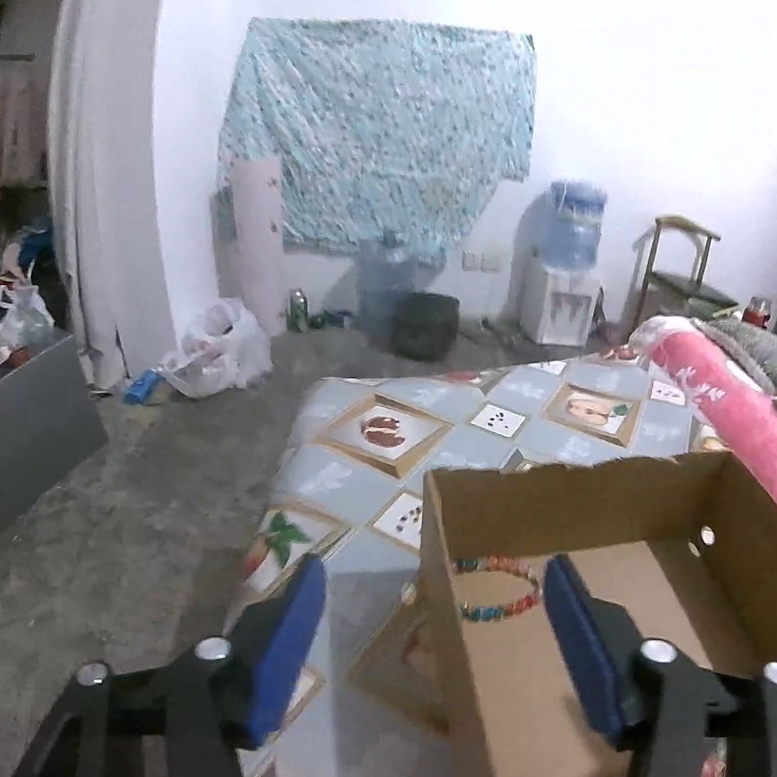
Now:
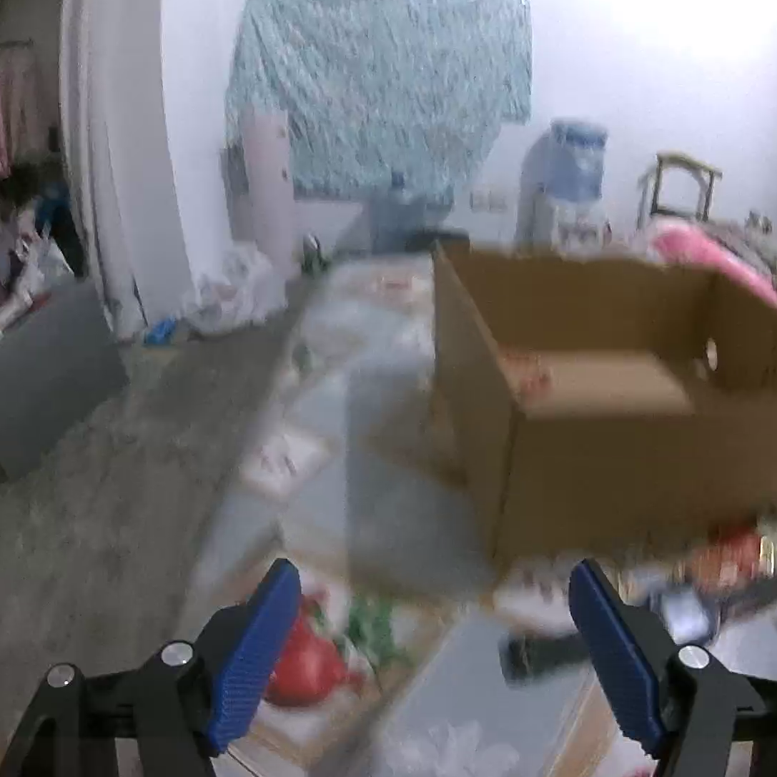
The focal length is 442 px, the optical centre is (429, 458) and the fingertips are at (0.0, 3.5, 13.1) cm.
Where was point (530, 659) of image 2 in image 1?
out of view
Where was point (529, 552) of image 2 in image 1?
out of view
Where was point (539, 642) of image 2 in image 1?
out of view
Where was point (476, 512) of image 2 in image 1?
[455, 763]
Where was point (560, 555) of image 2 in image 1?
out of view
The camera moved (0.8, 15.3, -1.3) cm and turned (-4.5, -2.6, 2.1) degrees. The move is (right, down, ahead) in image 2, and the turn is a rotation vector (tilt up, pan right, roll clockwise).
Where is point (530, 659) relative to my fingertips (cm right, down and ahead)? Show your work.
Match in image 1: out of view, so can't triangulate
Estimated depth ≈ 20.0 cm
Right of the camera ≈ 5.1 cm
Down from the camera ≈ 10.0 cm
Offset = (right, down, depth) − fingertips = (5.1, 10.0, 20.0) − (0.0, 3.5, 13.1) = (5.1, 6.5, 6.9) cm
Is that point where the fingertips would close? no
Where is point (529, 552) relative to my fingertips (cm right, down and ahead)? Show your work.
Match in image 1: out of view, so can't triangulate
Estimated depth ≈ 23.8 cm
Right of the camera ≈ 5.6 cm
Down from the camera ≈ 5.3 cm
Offset = (right, down, depth) − fingertips = (5.6, 5.3, 23.8) − (0.0, 3.5, 13.1) = (5.6, 1.8, 10.7) cm
Is that point where the fingertips would close? no
